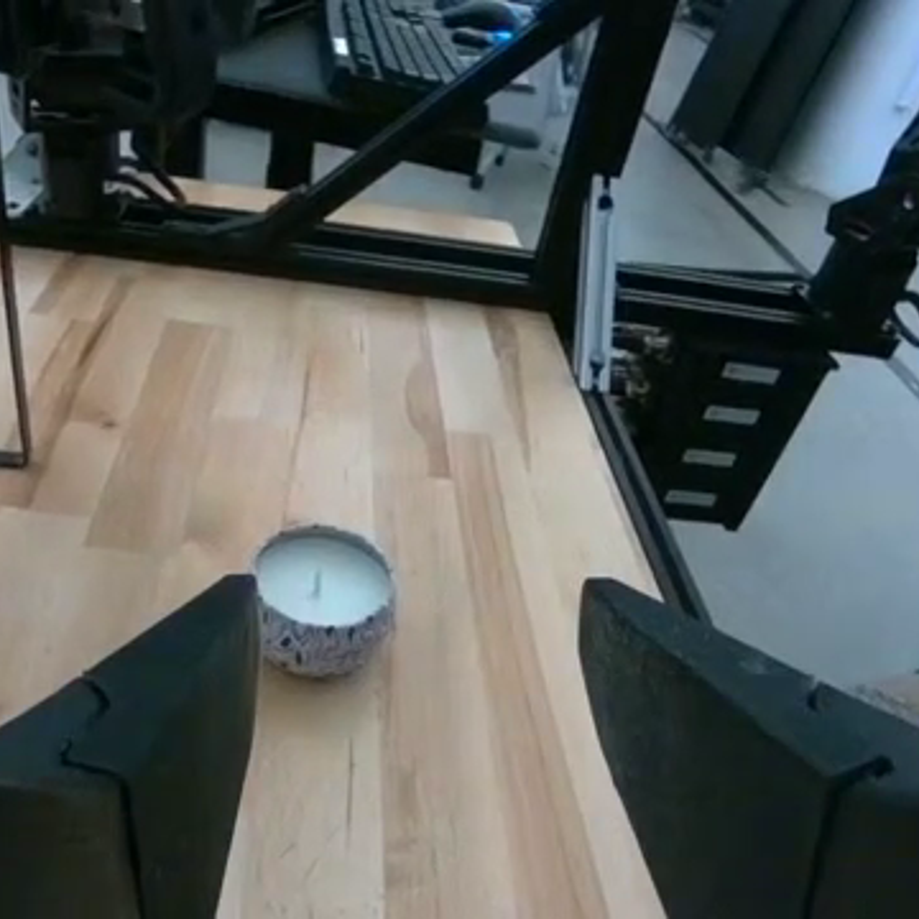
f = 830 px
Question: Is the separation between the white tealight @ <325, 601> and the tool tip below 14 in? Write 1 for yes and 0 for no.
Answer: 1

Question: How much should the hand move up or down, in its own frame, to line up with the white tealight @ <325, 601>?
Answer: down: 4.1 in

